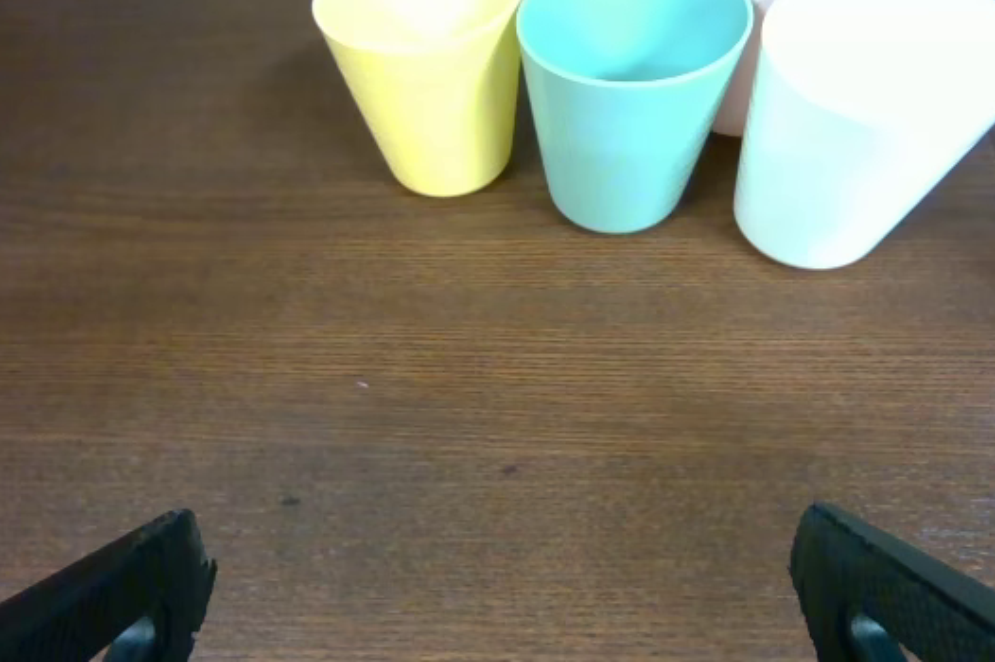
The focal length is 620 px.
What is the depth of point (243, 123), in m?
0.320
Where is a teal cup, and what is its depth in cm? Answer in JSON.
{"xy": [632, 44], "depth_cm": 24.6}
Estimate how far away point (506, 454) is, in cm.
21.5
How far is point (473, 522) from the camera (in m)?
0.204
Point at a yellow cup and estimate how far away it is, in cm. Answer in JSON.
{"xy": [453, 121], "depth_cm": 23.6}
